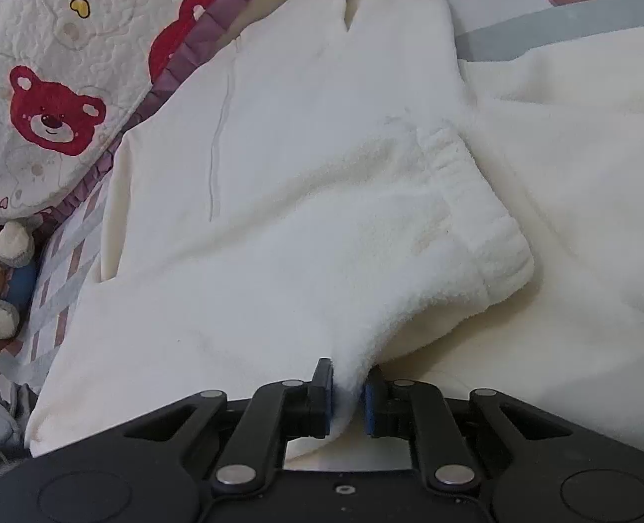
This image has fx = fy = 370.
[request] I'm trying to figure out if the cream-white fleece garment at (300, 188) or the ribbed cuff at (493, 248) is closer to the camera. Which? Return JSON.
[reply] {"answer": "ribbed cuff"}
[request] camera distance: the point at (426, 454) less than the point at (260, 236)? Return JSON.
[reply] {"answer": true}
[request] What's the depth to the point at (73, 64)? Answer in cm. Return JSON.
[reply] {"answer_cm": 47.8}
